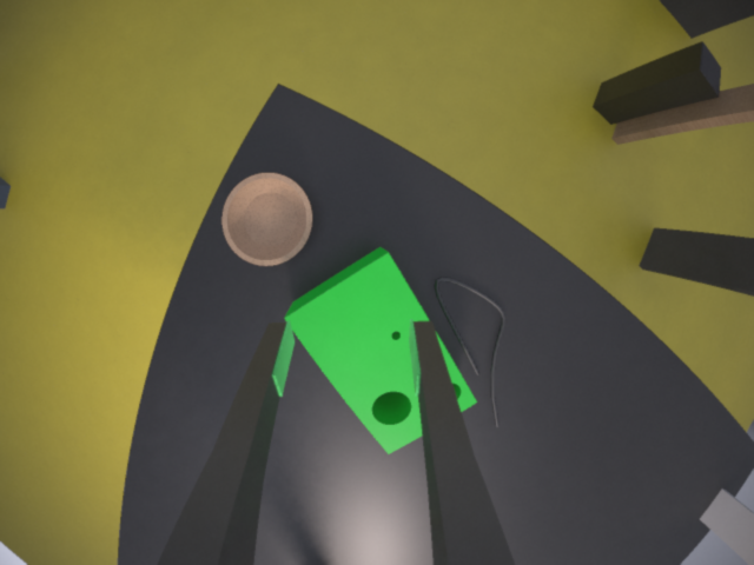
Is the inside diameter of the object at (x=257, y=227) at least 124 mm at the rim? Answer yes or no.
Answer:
No.
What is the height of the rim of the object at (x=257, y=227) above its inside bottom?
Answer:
18 mm.
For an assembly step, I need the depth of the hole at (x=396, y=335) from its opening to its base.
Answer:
15 mm.
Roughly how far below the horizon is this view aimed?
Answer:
78°.
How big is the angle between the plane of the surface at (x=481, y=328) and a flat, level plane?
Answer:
0°.
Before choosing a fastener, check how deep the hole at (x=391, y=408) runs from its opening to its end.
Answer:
53 mm.
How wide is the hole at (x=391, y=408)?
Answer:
36 mm.
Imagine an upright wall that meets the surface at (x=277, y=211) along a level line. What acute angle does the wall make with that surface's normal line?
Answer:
0°.
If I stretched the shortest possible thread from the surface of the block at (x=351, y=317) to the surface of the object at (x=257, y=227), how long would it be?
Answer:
36 mm.
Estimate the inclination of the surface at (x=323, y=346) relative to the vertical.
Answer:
90°.
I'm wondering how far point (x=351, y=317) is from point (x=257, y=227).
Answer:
122 mm.
